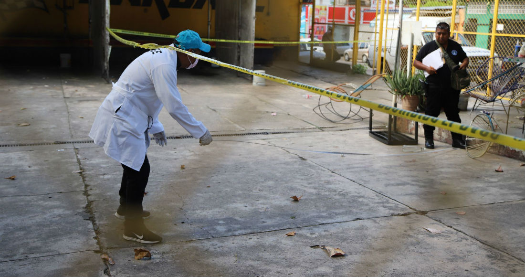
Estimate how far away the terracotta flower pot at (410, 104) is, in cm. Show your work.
Edge pixels: (400, 101), (419, 101)
Physical size ~ 32.5 cm
Apparent size = 419 - 400 = 19 px
Focal length ~ 530 px
Depth = focal length * physical size / apparent size = 530 * 32.5 / 19 = 906.6 cm
